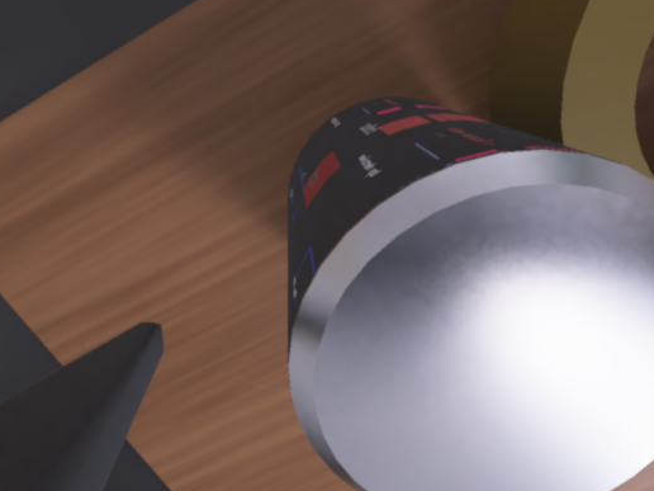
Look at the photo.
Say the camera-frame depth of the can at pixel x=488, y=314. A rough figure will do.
8 centimetres
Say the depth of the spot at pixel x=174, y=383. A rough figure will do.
21 centimetres
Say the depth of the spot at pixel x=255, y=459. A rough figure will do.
23 centimetres
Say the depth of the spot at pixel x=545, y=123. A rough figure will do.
14 centimetres
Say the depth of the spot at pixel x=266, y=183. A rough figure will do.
18 centimetres
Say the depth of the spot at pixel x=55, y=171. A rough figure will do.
17 centimetres
